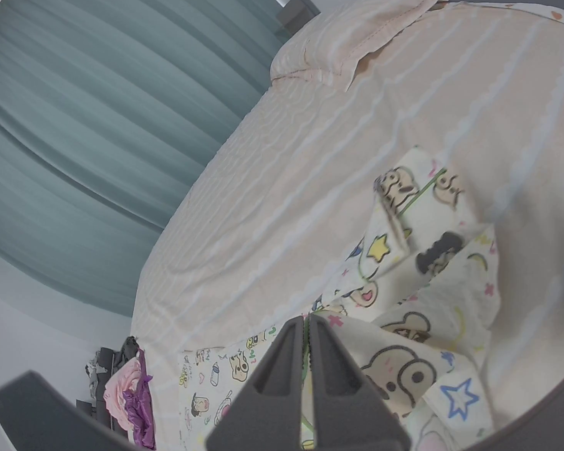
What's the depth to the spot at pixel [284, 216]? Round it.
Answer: Roughly 0.31 meters from the viewpoint.
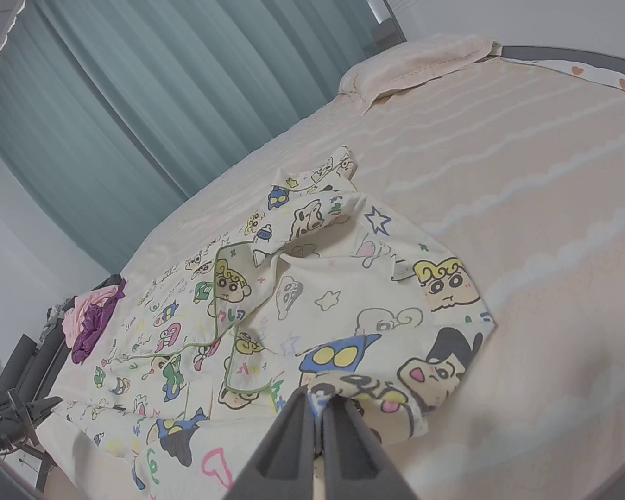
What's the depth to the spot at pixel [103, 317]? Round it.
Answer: Roughly 0.60 meters from the viewpoint.
